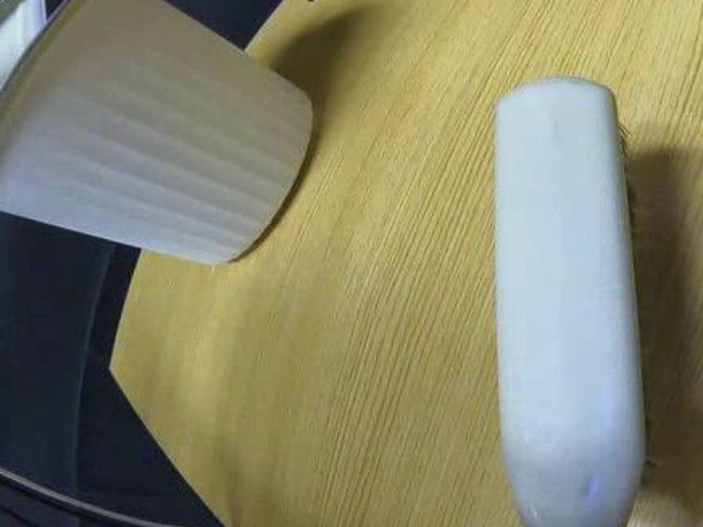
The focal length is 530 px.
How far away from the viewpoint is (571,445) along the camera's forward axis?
85 mm

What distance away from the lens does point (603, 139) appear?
10.1 cm

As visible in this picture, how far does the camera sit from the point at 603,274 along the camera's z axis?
0.09m

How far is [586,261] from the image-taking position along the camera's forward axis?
0.09 m

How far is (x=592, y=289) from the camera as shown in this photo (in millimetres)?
92

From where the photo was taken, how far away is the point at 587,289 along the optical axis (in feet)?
0.30

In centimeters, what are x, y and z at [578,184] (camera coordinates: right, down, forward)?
(4.6, -2.0, 10.0)

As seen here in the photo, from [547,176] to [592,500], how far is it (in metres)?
0.08

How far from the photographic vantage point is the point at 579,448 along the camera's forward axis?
84 millimetres

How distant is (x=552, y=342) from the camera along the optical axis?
9.3 centimetres

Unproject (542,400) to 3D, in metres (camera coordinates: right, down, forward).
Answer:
(0.036, 0.030, 0.090)

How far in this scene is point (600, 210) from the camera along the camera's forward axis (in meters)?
0.10

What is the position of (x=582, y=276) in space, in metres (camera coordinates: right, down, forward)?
(0.045, 0.003, 0.093)
